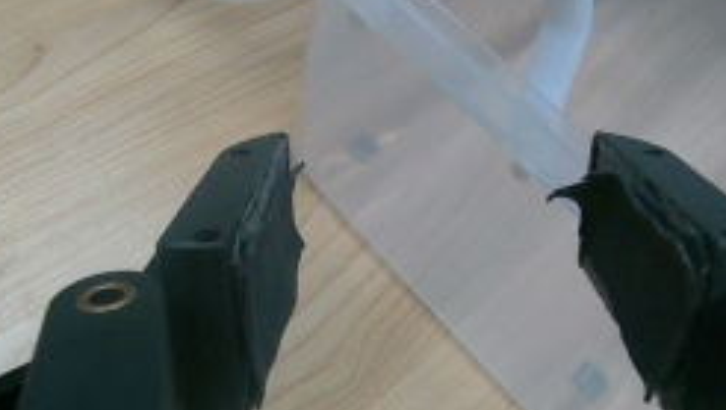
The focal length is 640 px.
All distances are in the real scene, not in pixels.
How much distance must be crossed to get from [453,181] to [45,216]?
0.145 m

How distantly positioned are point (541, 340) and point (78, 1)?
223 millimetres

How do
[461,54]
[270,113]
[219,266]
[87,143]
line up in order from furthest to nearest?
[270,113] → [87,143] → [461,54] → [219,266]

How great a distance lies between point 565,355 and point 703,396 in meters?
0.146

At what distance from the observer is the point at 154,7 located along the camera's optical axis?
26.8cm

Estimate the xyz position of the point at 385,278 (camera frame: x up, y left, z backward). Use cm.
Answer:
(-2.6, -0.8, -22.5)

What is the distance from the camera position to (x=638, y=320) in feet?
0.303

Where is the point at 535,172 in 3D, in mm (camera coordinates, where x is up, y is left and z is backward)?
(7, -40, -144)

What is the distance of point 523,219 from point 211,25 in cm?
15.2

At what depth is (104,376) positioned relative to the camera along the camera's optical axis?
63 mm

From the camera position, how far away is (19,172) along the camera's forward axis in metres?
0.217

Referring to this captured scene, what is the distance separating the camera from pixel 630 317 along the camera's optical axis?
9.5 cm

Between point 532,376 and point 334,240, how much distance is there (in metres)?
0.083

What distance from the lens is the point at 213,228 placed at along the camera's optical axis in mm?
82

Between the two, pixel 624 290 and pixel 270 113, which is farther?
pixel 270 113

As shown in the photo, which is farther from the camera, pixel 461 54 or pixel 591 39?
pixel 591 39

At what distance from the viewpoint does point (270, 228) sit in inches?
3.58

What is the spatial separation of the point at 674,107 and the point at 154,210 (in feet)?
0.806

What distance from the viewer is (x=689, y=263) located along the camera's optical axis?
8.0 centimetres

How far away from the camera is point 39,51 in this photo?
0.801 feet

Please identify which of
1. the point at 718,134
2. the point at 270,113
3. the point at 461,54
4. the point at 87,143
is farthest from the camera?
the point at 718,134

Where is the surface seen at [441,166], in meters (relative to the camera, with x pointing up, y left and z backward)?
(0.015, -0.032, -0.255)

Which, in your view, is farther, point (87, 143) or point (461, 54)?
point (87, 143)
